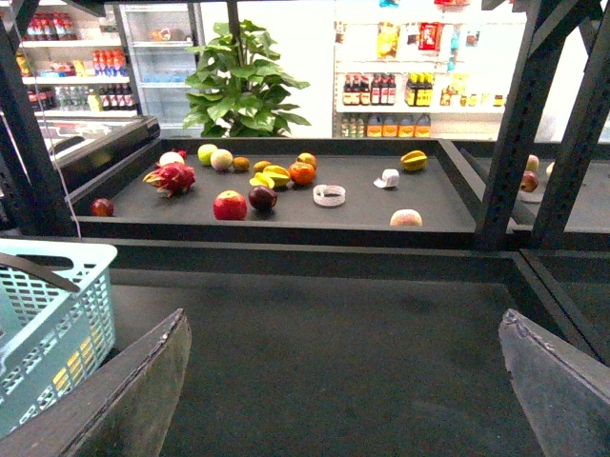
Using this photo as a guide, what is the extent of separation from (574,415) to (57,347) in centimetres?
59.0

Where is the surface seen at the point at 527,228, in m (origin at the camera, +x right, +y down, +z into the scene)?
(0.519, -0.009, 0.880)

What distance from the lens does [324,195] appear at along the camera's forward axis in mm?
1197

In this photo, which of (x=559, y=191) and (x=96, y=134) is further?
(x=96, y=134)

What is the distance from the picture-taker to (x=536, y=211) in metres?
1.09

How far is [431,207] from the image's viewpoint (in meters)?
1.13

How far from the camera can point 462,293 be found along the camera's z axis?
784 millimetres

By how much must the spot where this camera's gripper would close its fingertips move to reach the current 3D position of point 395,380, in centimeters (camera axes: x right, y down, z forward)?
(13.6, 21.5, 50.8)

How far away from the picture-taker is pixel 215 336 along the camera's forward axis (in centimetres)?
69.6

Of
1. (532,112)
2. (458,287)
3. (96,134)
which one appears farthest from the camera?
(96,134)

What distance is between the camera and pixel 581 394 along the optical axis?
72 mm

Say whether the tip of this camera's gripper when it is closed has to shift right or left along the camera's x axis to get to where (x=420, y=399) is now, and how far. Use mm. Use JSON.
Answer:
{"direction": "right", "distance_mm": 168}

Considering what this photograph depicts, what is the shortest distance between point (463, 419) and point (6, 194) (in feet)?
3.39

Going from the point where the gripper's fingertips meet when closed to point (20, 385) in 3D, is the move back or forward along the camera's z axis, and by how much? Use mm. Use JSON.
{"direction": "forward", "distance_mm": 348}

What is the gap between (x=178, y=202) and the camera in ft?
3.91

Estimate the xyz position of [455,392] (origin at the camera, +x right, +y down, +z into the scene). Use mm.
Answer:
(232, 248, 585)

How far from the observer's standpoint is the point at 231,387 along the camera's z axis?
23.65 inches

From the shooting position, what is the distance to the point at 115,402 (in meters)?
0.07

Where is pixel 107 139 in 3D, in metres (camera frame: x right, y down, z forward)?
(-0.691, -0.327, 1.315)

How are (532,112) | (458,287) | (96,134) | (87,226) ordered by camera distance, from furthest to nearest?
1. (96,134)
2. (87,226)
3. (458,287)
4. (532,112)

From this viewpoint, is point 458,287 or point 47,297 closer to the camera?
point 47,297

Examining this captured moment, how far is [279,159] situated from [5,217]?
2.971ft

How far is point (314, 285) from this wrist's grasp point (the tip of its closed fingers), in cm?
72.6

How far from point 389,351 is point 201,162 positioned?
44.21 inches

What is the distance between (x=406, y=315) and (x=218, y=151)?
39.11 inches

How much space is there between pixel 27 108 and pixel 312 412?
84.6cm

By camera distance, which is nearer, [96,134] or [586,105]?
[586,105]
